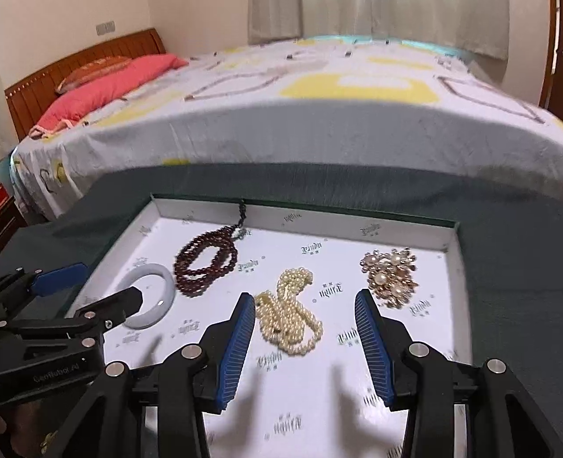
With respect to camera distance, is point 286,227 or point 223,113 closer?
point 286,227

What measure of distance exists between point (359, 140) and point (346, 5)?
1.424 metres

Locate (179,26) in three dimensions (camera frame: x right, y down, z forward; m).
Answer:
(-0.813, -1.525, 1.529)

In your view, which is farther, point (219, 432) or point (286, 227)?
point (286, 227)

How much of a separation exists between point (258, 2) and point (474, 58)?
1.398 m

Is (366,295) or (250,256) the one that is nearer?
(366,295)

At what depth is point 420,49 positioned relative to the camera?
1.046 m

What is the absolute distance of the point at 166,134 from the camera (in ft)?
1.513

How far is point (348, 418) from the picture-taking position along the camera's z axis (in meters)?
0.133

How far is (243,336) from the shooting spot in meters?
0.096

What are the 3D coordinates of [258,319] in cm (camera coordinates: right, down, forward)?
(-1.8, 6.8, 19.6)

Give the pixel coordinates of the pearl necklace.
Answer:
[287,311]

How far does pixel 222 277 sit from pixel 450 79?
0.637m

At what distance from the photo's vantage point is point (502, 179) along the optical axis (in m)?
0.294

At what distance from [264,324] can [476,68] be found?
187.5cm

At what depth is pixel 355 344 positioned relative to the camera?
0.559 ft

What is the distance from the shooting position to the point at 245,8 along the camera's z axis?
136.3 cm

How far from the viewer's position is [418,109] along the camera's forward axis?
30.5 centimetres
